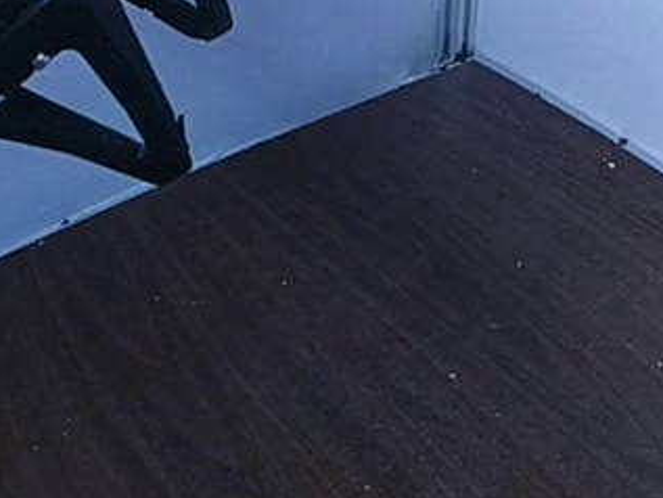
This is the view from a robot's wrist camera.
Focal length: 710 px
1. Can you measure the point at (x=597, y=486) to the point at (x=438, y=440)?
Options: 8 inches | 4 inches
4 inches
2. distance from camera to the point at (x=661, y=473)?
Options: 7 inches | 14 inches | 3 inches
14 inches
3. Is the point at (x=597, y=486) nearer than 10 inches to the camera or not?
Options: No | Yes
No
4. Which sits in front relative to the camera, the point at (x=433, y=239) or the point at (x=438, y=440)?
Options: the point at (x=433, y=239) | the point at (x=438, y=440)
the point at (x=438, y=440)
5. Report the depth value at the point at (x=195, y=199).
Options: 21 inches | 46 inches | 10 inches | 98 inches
21 inches
